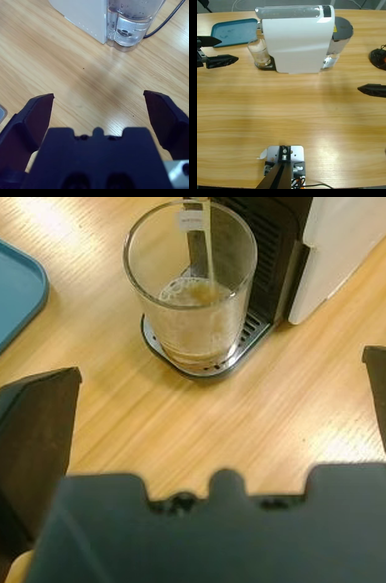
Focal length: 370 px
1. Check: pixel (344, 292) nearer than 40 cm to camera?
yes
2. Check whether the distance from the camera to pixel (187, 317) is below 50 cm.
yes
3. camera to pixel (68, 230) distance pls
Answer in a sentence.
Its depth is about 34.9 cm.
4. Tell me if pixel (369, 289) is nearer to the camera than 60 cm.
yes
5. How far is pixel (353, 314) from where the picture was taken? Tell me briefly.
Somewhere near 30.3 cm.
6. How far does pixel (113, 272) lie from the point of view of this shot? Tell me briefly.
Somewhere near 33.1 cm.
7. Could you estimate how far pixel (352, 359) is from the camera? Tell me briefly.
Depth: 28.8 cm.
